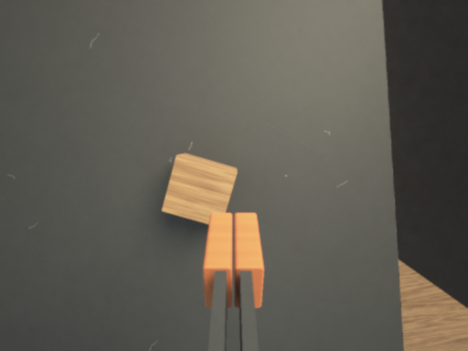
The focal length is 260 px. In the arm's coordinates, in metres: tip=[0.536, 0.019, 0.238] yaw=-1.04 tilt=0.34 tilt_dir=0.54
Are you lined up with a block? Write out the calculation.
Block: pixel (198, 187)
Spot straight below the gripper: (233, 182)
Offset right in the picture: about -0.031 m
Offset up in the picture: about 0.001 m
Picture right, in the arm's axes = (cos(yaw), sin(yaw)) = (cos(-1.04), sin(-1.04)) = (0.506, -0.862)
Picture up, in the arm's axes = (-sin(yaw), cos(yaw)) = (0.862, 0.506)
Move = offset right * picture right + offset up * picture up = -0.031 * (0.506, -0.862) + 0.001 * (0.862, 0.506) = (-0.015, 0.027) m
New position = tip + move = (0.536, 0.019) + (-0.015, 0.027) = (0.521, 0.046) m
Length of the move = sqrt((-0.015)^2 + 0.027^2) = 0.031 m
Lined up (within 0.02 m)? 0.031 >= 0.02, so no
